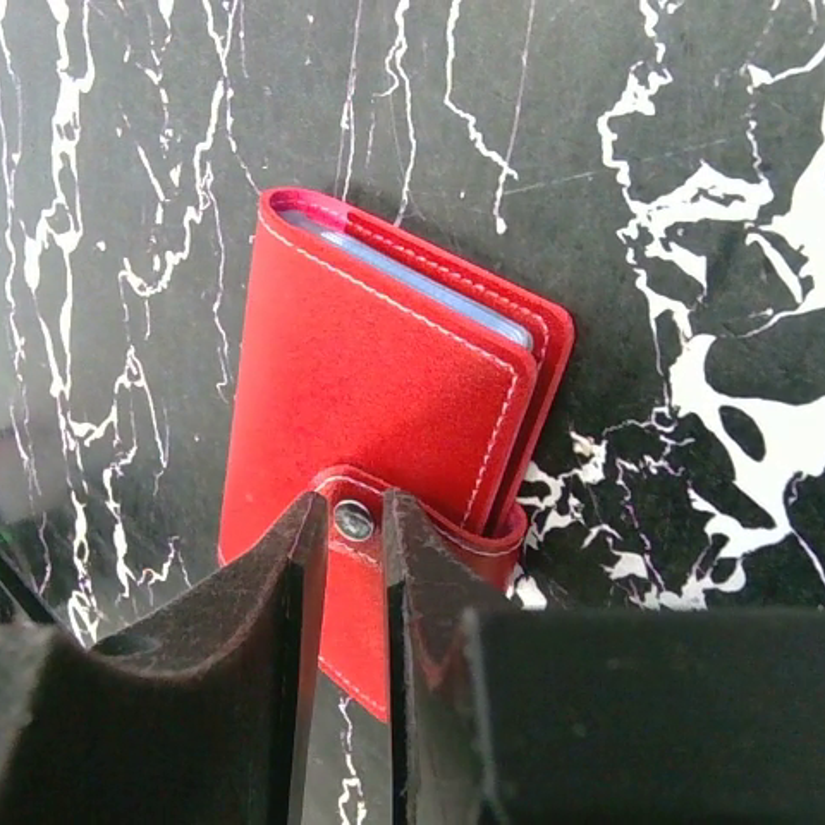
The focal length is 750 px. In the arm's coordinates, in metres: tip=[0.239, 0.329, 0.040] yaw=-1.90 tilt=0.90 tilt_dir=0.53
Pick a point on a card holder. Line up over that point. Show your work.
Card holder: pixel (375, 368)
Going straight down, the gripper lands at: (361, 504)
Offset right in the picture ≈ 0.002 m
Offset up in the picture ≈ 0.028 m
Picture right, in the arm's axes = (cos(yaw), sin(yaw)) = (cos(-1.90), sin(-1.90)) = (-0.323, -0.946)
Picture up, in the arm's axes = (-sin(yaw), cos(yaw)) = (0.946, -0.323)
Move = offset right × picture right + offset up × picture up = 0.002 × (-0.323, -0.946) + 0.028 × (0.946, -0.323) = (0.026, -0.011) m
Goal = tip + move = (0.239, 0.329) + (0.026, -0.011) = (0.265, 0.318) m
Distance to move = √(0.026² + (-0.011)²) = 0.028 m
Lined up before the move (within 0.02 m)? 0.028 ≥ 0.02, so no
